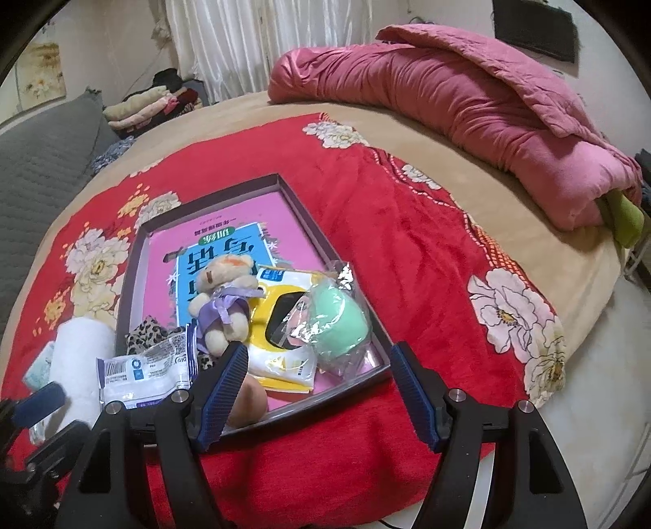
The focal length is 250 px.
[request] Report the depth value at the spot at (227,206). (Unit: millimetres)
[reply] ~337 mm.
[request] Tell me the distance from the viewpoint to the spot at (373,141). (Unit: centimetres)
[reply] ~47.5 cm.
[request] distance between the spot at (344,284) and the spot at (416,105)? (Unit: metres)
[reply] ~0.608 m.
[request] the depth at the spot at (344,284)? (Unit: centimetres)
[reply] ~18.8 cm.
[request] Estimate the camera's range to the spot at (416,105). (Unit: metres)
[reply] ~0.509 m.
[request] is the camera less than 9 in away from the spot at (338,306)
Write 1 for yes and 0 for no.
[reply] 1
